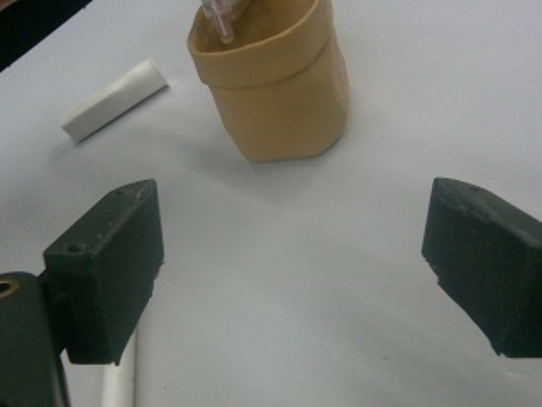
1. What's the camera depth reading for the spot at pixel column 87, row 95? Measure in cm. Leave out the unit.
33.6
2. Of the two, the spot at pixel column 515, row 121 and the spot at pixel column 431, row 90, which is closest to the camera?
spot at pixel column 515, row 121
3. Compute the depth of the spot at pixel column 519, row 175 in camera coordinates. Measure in cm. Leave out the unit.
16.6
4. what is distance of the spot at pixel column 380, row 206 to the camera
Measure in cm. Leave out the unit.
17.9
5. distance from camera to the spot at pixel column 353, row 90? Measure in cm. Leave out the unit.
23.2
6. What's the spatial distance between the spot at pixel column 519, row 175 and the spot at pixel column 87, row 95? Measure in cm. Leave out the unit.
34.0
